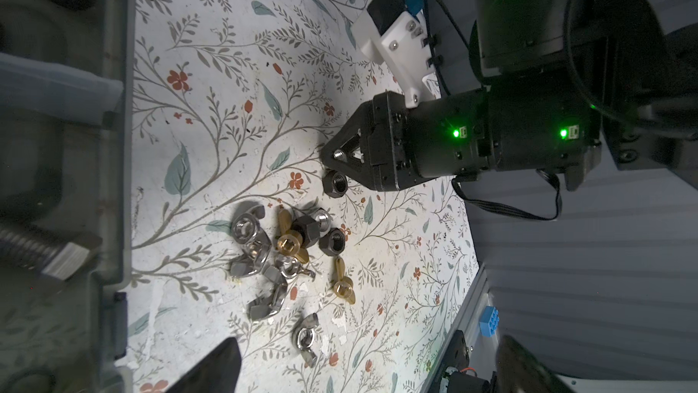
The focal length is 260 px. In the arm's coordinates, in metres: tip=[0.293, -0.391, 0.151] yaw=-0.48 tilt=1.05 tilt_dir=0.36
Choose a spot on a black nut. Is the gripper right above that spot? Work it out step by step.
Black nut: at (335, 180)
Spot straight below the gripper: (215, 315)
Offset right in the picture ≈ 0.093 m
Offset up in the picture ≈ 0.111 m
Picture right, in the arm's axes = (cos(yaw), sin(yaw)) = (cos(-0.48), sin(-0.48)) = (0.887, -0.462)
Picture up, in the arm's axes = (-sin(yaw), cos(yaw)) = (0.462, 0.887)
Move = offset right × picture right + offset up × picture up = 0.093 × (0.887, -0.462) + 0.111 × (0.462, 0.887) = (0.134, 0.055) m
New position = tip + move = (0.293, -0.391) + (0.134, 0.055) = (0.427, -0.336) m
Length of the move = √(0.134² + 0.055²) = 0.145 m
Lined up (within 0.02 m)? 0.145 ≥ 0.02, so no
